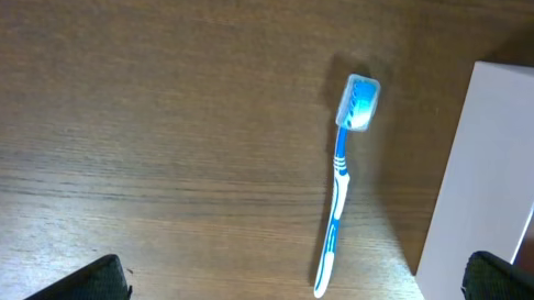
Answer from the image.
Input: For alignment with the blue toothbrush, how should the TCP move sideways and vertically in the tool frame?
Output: Right: 1.6in and up: 0.0in
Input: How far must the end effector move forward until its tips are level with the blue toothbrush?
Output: 6.2in
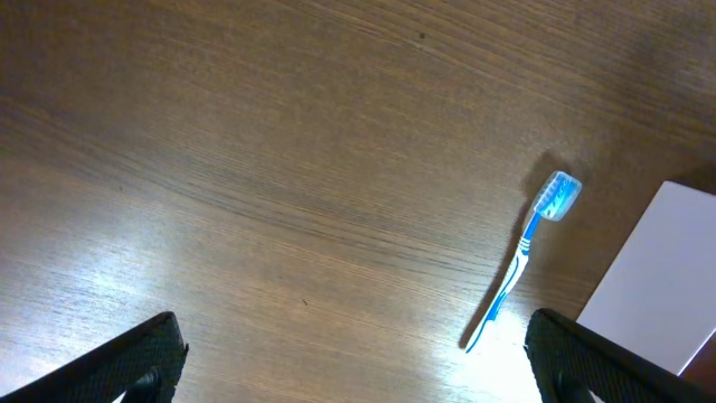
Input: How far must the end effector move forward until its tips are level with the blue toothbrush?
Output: 7.1in
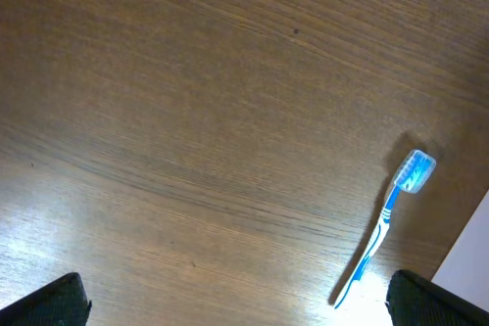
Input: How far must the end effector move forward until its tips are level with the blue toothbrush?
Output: 7.1in
